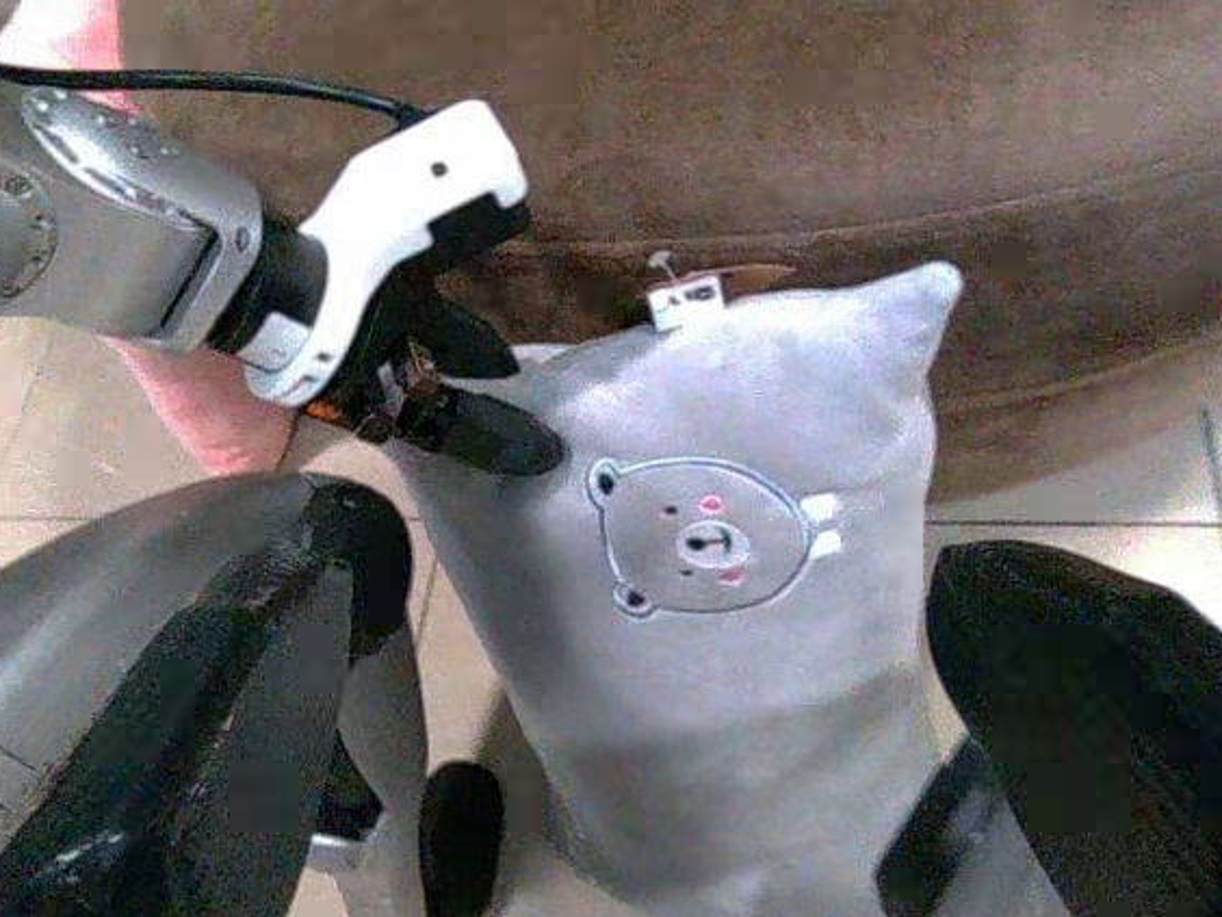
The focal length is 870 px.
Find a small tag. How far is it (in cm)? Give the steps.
Position in the image: (690, 302)
Edges: (650, 311), (722, 293)
Size in pixels = sqrt((722 - 650)^2 + (311 - 293)^2) = 74 px
Real size ≈ 2.6 cm
Distance from the camera = focal length * real size / size in pixels = 870 * 2.6 / 74 = 30.6 cm
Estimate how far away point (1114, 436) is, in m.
0.54
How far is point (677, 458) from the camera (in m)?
0.32
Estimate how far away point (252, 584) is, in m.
0.08
